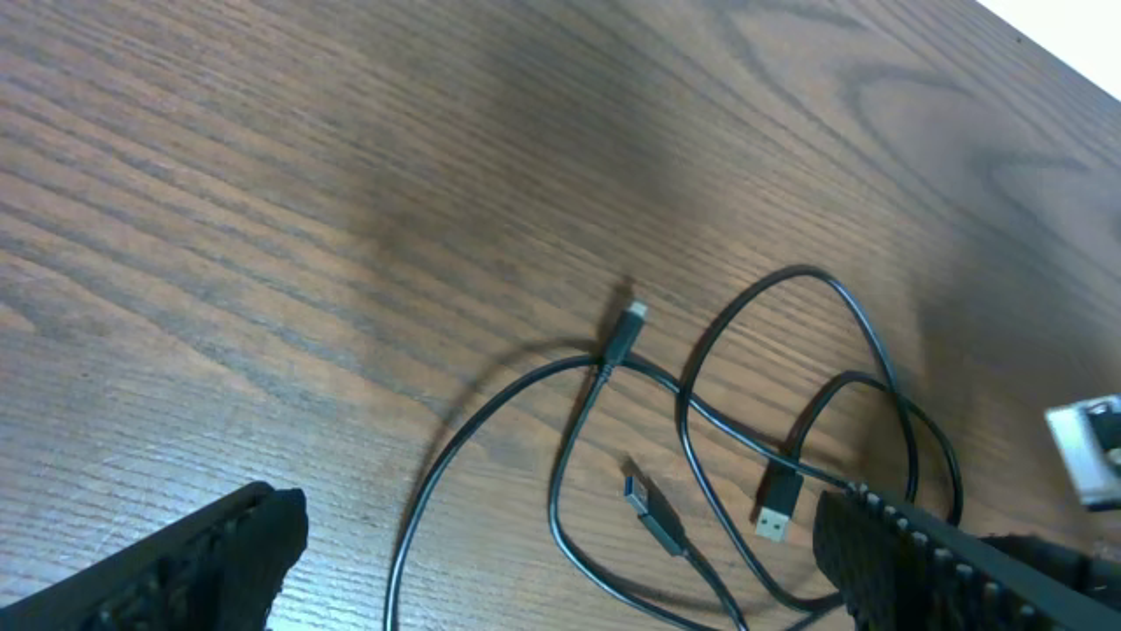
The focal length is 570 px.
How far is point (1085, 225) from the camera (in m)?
0.376
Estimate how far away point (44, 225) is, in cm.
19.1
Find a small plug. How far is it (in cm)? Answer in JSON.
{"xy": [783, 481], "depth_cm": 27.7}
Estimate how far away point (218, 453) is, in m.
0.203
